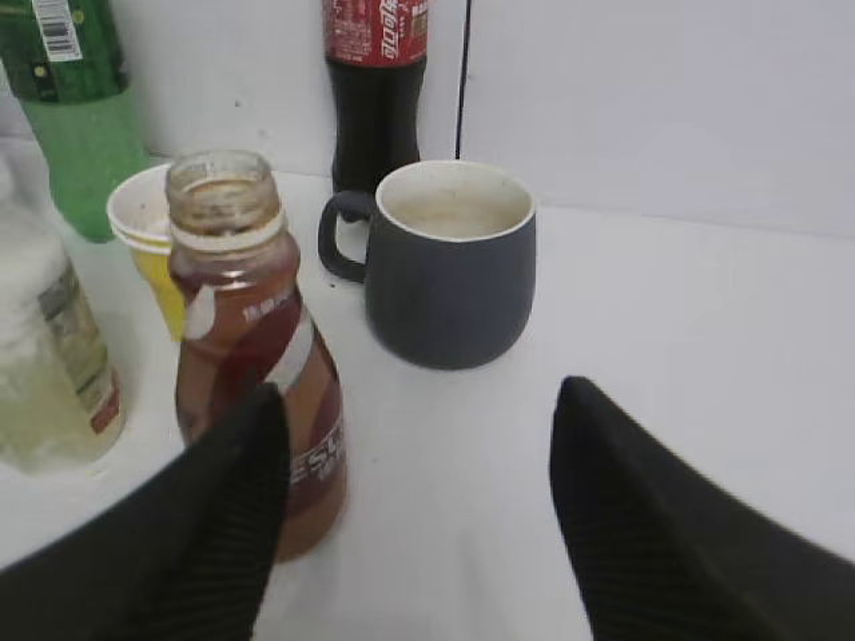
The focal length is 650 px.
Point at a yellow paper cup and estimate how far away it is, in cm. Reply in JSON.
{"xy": [138, 207], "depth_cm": 30.6}
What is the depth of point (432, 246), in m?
0.287
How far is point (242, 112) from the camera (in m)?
0.470
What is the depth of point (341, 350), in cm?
34.5
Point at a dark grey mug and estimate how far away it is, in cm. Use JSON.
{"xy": [446, 274], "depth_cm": 29.4}
